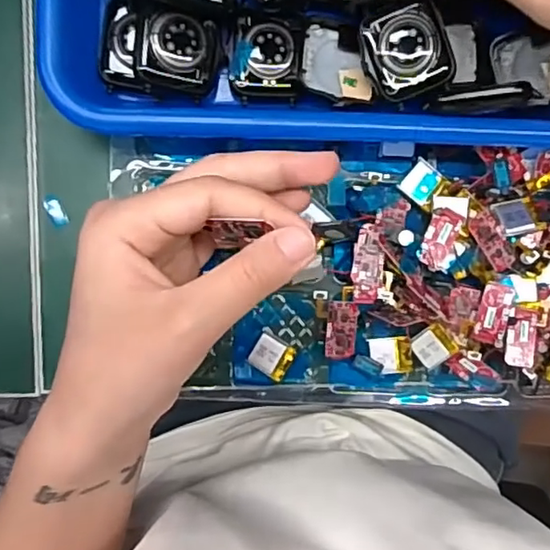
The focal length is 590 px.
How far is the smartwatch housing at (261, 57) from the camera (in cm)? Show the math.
Edge pixels: (267, 15), (267, 99)
Actual span ≈ 3.8 cm
Span in the image = 99 - 15 = 84 px
Depth = focal length · actual span / span in the image = 590 · 3.8 / 84 = 26.7 cm
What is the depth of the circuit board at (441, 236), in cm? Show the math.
Edge pixels: (447, 209), (433, 271)
Actual span ≈ 3.1 cm
Span in the image = √((447 - 433)² + (271 - 209)²) = 64 px
Depth = focal length · actual span / span in the image = 590 · 3.1 / 64 = 28.6 cm
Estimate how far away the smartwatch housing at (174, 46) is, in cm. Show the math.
Edge pixels: (178, 10), (178, 94)
Actual span ≈ 3.7 cm
Span in the image = 94 - 10 = 84 px
Depth = focal length · actual span / span in the image = 590 · 3.7 / 84 = 26.0 cm
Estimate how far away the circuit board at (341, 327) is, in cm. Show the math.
Edge pixels: (344, 301), (338, 361)
Actual span ≈ 3.0 cm
Span in the image = √((344 - 338)² + (361 - 301)²) = 60 px
Depth = focal length · actual span / span in the image = 590 · 3.0 / 60 = 29.5 cm
